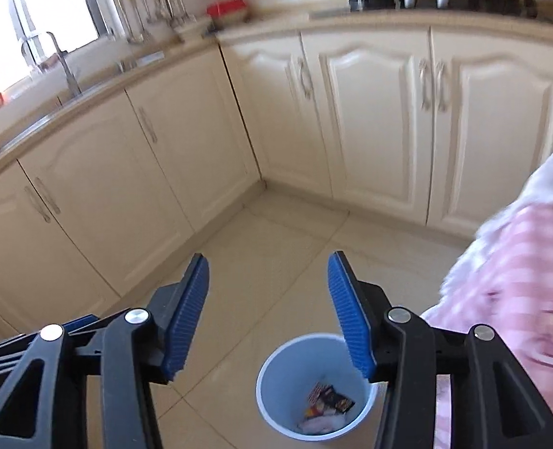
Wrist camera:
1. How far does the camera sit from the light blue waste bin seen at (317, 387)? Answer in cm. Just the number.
75.2
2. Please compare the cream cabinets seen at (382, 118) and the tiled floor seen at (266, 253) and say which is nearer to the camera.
cream cabinets
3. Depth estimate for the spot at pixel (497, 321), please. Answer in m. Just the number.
0.154
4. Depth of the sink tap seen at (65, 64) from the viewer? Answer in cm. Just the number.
91.4
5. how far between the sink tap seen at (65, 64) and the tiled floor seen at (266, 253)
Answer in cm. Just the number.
120.1
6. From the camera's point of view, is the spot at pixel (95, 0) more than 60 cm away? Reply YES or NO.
YES
